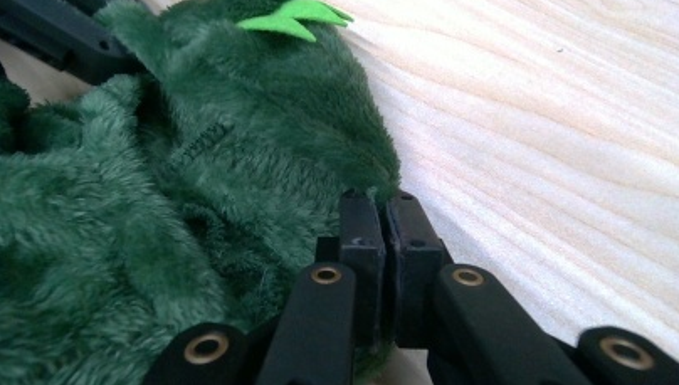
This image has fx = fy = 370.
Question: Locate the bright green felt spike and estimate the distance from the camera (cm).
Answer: x=298, y=14, 9.8 centimeters

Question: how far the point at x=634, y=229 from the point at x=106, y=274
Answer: Looks like 14.2 centimeters.

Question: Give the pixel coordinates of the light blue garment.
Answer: I can't see the light blue garment here.

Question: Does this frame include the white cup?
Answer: No

